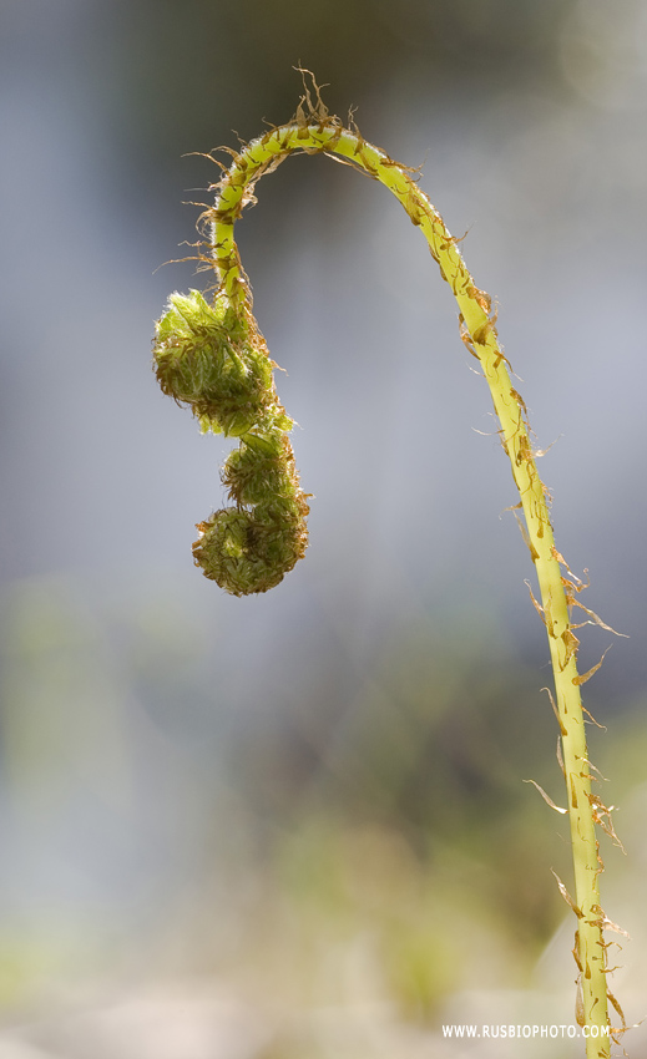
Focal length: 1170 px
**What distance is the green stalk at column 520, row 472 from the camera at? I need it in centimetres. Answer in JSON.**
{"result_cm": 10.9}

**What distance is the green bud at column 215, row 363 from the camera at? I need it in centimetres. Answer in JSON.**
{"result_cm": 10.4}

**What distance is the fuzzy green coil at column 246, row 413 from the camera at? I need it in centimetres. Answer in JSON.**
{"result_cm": 10.7}

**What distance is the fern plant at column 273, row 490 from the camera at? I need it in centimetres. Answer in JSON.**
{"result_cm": 11.0}

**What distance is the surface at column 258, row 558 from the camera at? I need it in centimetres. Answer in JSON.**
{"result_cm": 10.9}

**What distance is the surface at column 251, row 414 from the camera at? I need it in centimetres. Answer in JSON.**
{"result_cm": 10.7}

